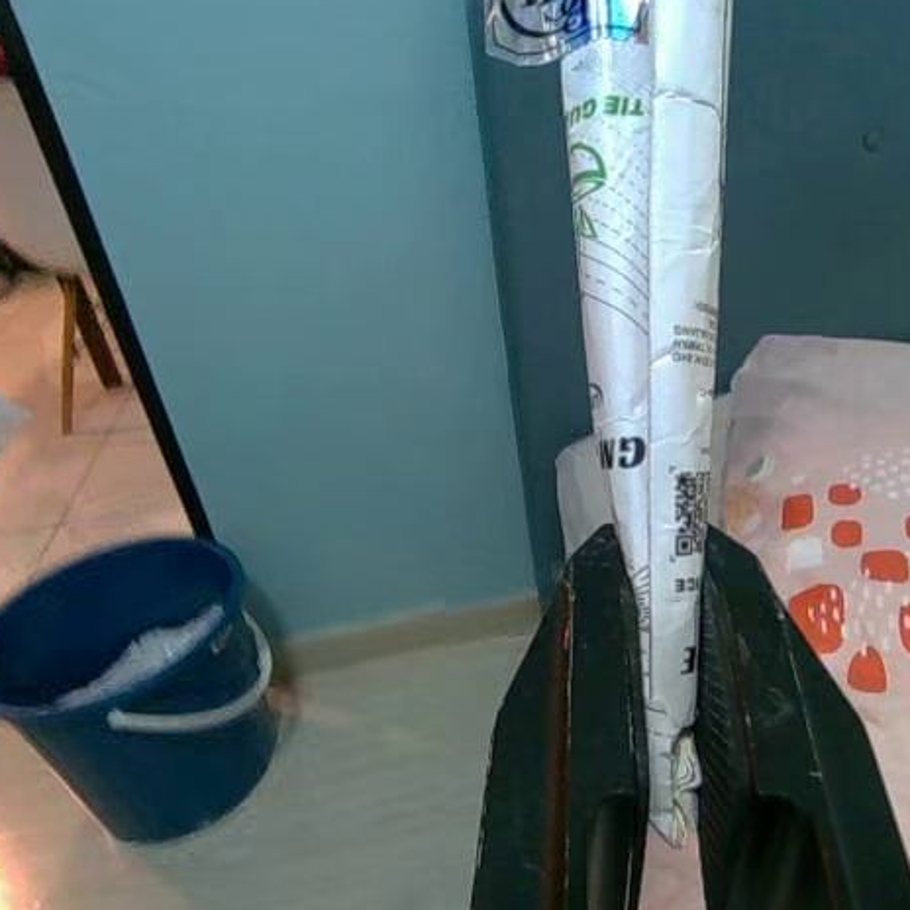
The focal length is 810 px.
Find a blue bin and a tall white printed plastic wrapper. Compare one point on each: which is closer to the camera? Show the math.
Blue bin: pixel (167, 754), depth ≈ 89.7 cm
Tall white printed plastic wrapper: pixel (691, 24), depth ≈ 8.5 cm
Comparison: 8.5 < 89.7
Answer: tall white printed plastic wrapper
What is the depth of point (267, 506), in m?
1.046
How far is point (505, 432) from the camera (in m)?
1.070
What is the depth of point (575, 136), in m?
0.091
